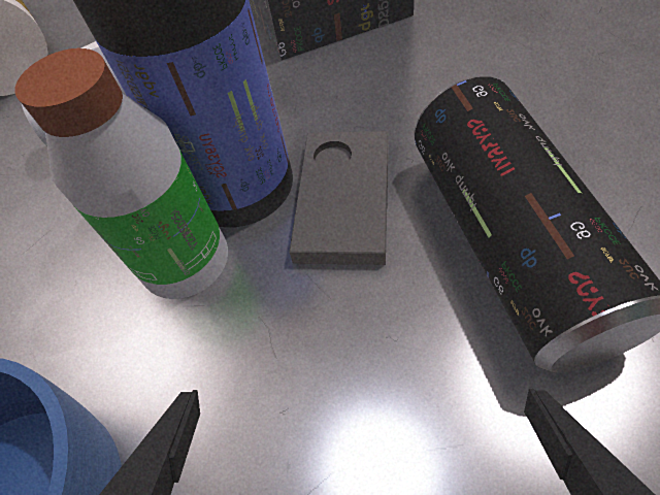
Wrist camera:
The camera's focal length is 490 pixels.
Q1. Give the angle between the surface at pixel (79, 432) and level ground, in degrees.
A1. 87 degrees

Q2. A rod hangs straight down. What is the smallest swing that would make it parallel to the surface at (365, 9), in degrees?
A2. 0 degrees

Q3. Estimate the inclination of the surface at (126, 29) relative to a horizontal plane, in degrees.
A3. 90 degrees

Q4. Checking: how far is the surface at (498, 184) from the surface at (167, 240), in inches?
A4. 6 inches

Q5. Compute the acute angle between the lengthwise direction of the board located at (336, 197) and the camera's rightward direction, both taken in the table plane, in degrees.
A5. 85 degrees

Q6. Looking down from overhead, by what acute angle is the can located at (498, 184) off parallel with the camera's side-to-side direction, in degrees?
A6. 74 degrees

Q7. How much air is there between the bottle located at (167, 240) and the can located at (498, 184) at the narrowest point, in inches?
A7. 4 inches

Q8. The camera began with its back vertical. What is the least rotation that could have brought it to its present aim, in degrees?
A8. 56 degrees

